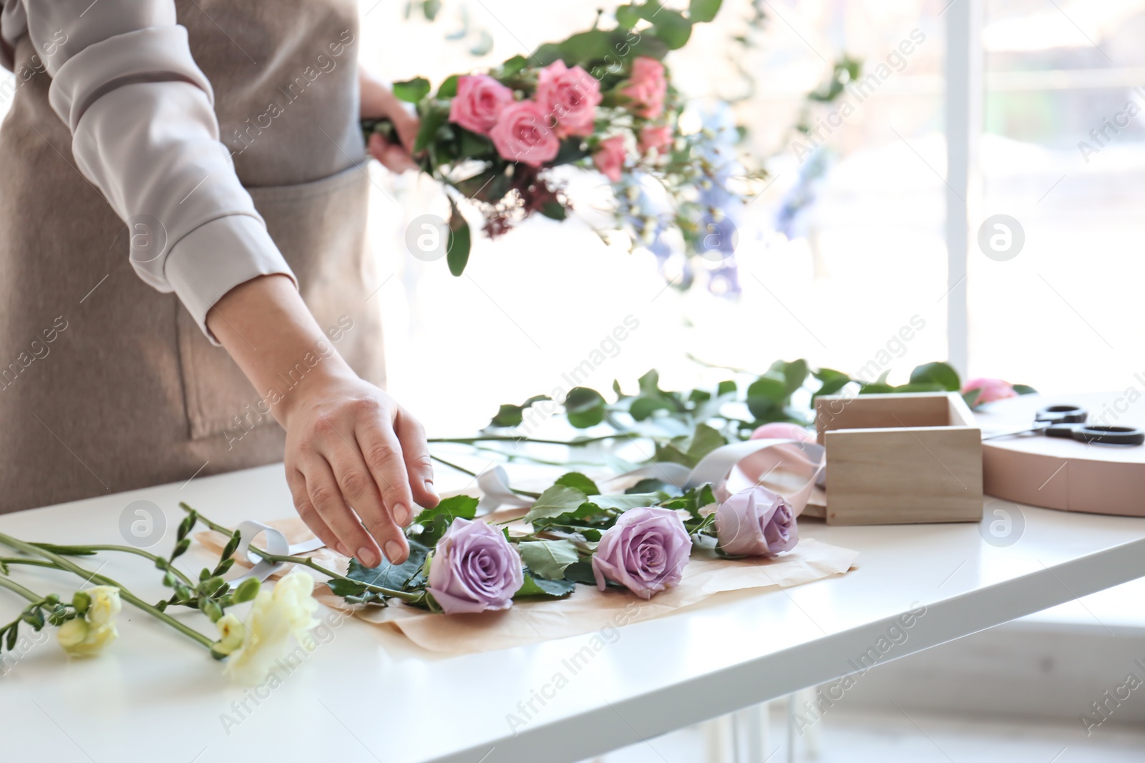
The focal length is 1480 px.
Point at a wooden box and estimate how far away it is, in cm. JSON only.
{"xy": [900, 459], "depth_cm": 122.3}
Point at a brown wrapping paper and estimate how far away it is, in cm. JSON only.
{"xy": [581, 601], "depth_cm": 109.6}
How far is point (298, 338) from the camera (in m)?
1.19
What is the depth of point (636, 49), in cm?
169.0
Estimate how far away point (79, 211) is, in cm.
150.5
